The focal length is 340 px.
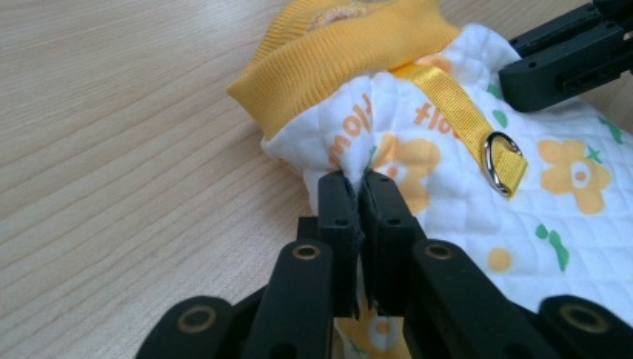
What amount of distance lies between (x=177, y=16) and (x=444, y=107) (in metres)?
0.159

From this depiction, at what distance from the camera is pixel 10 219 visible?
4.96 inches

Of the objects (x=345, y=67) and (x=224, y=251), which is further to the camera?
(x=224, y=251)

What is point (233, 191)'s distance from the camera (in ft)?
0.480

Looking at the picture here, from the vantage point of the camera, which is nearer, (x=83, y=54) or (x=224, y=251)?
(x=224, y=251)

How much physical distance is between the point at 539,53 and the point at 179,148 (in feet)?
0.516

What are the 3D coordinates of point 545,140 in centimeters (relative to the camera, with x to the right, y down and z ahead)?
(9.0, -1.5, 12.9)

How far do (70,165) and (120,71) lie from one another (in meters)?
0.054

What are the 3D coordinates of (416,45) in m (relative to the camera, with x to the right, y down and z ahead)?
(0.035, -0.047, 0.118)

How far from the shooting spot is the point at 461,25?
23.0 cm

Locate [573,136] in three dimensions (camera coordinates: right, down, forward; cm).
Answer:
(10.5, -1.8, 13.5)

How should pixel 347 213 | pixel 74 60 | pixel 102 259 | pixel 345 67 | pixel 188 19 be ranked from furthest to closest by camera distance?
pixel 188 19, pixel 74 60, pixel 102 259, pixel 345 67, pixel 347 213

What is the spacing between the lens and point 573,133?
13.7 centimetres

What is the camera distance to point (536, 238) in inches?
3.68

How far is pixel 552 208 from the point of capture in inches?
4.58

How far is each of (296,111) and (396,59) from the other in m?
0.039

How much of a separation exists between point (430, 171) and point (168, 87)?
133mm

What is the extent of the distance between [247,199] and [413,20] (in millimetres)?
96

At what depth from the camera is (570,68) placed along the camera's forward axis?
12.7 cm

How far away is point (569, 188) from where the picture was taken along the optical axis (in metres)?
0.122

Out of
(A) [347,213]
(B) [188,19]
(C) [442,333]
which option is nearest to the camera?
(C) [442,333]

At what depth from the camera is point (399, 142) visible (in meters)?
0.100

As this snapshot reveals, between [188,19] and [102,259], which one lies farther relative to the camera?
[188,19]
